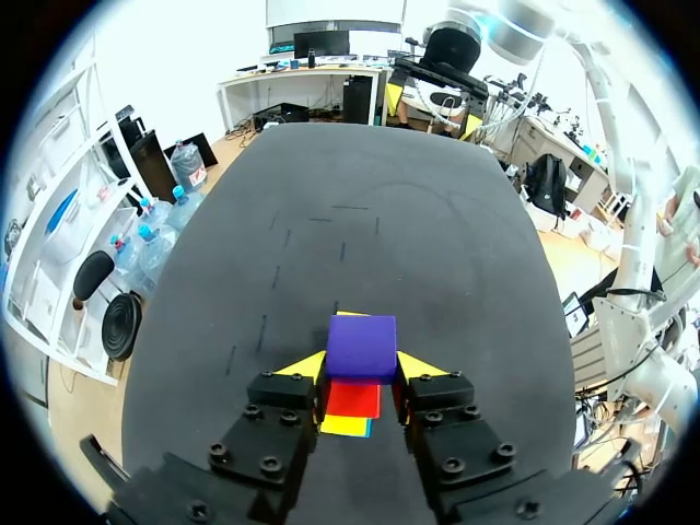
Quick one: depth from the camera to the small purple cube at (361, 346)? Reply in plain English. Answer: Measured from the camera, the small purple cube at (361, 346) is 10.0 centimetres away.
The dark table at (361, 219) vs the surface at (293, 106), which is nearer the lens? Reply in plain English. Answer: Out of the dark table at (361, 219) and the surface at (293, 106), closest to the camera is the dark table at (361, 219).
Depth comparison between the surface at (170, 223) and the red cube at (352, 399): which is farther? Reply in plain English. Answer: Between the surface at (170, 223) and the red cube at (352, 399), the greater distance from the camera belongs to the surface at (170, 223).
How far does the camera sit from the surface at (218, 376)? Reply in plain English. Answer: The surface at (218, 376) appears at a camera distance of 21.0 centimetres.
